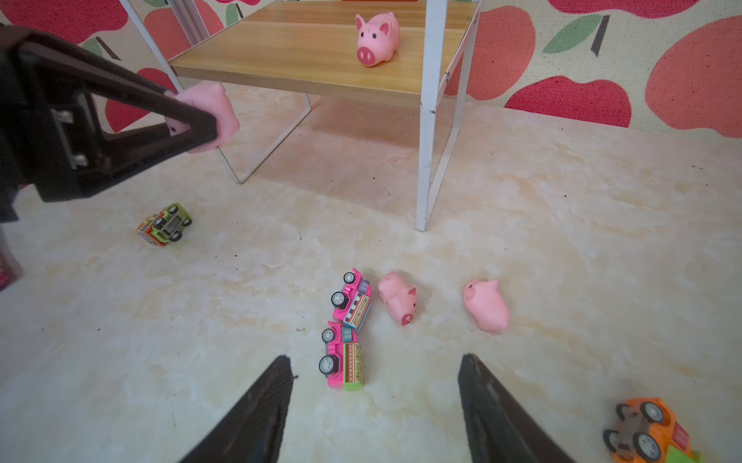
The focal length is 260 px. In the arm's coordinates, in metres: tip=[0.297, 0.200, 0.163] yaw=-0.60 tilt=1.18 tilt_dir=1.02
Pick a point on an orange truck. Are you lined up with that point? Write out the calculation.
Orange truck: pixel (642, 430)
Where the gripper would land if it went straight down: (391, 421)
Offset right in the picture ~ 0.170 m
Offset up in the picture ~ -0.006 m
Picture right, in the arm's axes = (cos(yaw), sin(yaw)) = (cos(-0.60), sin(-0.60)) = (0.825, -0.565)
Picture up, in the arm's axes = (-sin(yaw), cos(yaw)) = (0.565, 0.825)
Move = offset right * picture right + offset up * picture up = 0.170 * (0.825, -0.565) + (-0.006) * (0.565, 0.825) = (0.137, -0.101) m
New position = tip + move = (0.297, 0.200) + (0.137, -0.101) = (0.434, 0.099) m
Length of the move = sqrt(0.137**2 + (-0.101)**2) = 0.170 m
Lined up (within 0.02 m)? 0.170 >= 0.02, so no
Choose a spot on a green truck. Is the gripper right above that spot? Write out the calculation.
Green truck: pixel (165, 225)
Where the gripper would land if it went straight down: (391, 421)
Offset right in the picture ~ -0.280 m
Offset up in the picture ~ 0.188 m
Picture right, in the arm's axes = (cos(yaw), sin(yaw)) = (cos(-0.60), sin(-0.60)) = (0.825, -0.565)
Picture up, in the arm's axes = (-sin(yaw), cos(yaw)) = (0.565, 0.825)
Move = offset right * picture right + offset up * picture up = -0.280 * (0.825, -0.565) + 0.188 * (0.565, 0.825) = (-0.125, 0.313) m
New position = tip + move = (0.297, 0.200) + (-0.125, 0.313) = (0.172, 0.513) m
Length of the move = sqrt((-0.125)**2 + 0.313**2) = 0.337 m
Lined up (within 0.02 m)? 0.337 >= 0.02, so no
